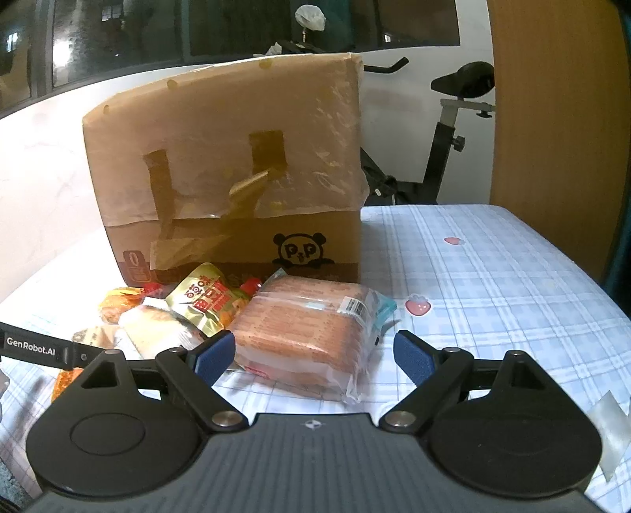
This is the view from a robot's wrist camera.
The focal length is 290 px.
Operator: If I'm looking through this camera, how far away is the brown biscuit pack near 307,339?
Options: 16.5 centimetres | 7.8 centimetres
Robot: 16.5 centimetres
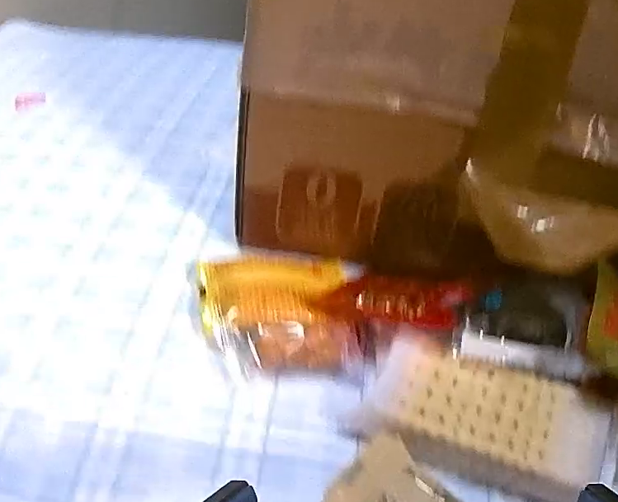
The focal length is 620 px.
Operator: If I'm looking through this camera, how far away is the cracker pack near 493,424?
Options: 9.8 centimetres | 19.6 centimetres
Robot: 19.6 centimetres
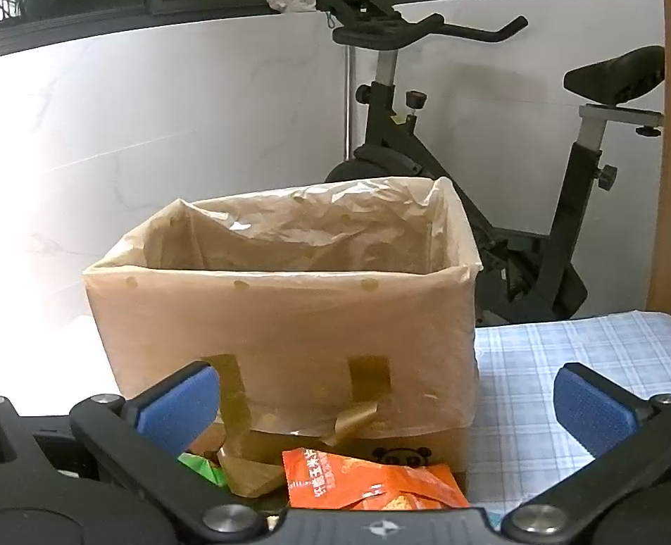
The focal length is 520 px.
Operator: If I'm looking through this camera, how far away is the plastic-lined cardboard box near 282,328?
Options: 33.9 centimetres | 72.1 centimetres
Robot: 33.9 centimetres
